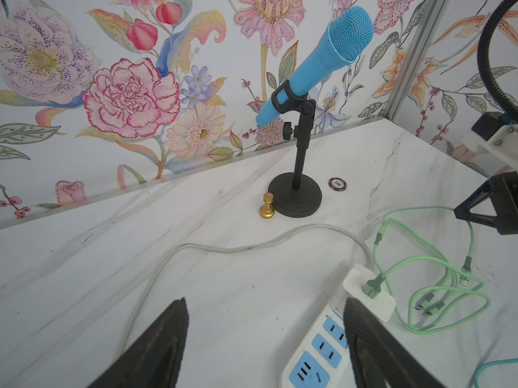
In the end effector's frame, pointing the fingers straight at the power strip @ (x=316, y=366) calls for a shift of 2.1 in right and 7.3 in down.
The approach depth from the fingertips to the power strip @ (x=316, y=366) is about 2.8 in.
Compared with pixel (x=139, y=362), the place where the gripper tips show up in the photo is higher.
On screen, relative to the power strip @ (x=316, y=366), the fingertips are higher.
